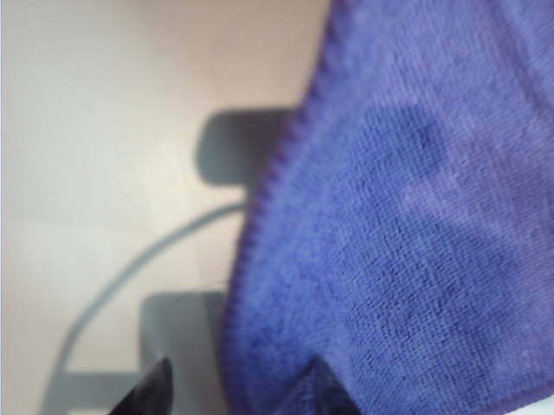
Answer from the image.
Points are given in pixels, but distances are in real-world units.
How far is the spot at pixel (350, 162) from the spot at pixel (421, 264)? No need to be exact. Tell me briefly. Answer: Roughly 4 centimeters.
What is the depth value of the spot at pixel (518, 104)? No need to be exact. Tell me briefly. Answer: It's about 13 centimeters away.
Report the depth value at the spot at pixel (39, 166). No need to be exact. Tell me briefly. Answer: Looks like 14 centimeters.
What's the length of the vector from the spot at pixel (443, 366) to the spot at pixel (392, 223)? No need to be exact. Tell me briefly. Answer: Around 5 centimeters, point to point.
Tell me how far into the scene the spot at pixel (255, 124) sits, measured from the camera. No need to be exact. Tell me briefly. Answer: It's roughly 14 centimeters from the lens.
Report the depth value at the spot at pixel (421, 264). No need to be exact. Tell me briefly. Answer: Roughly 14 centimeters.
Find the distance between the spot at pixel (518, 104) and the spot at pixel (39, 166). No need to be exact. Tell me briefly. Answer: Roughly 17 centimeters in a straight line.
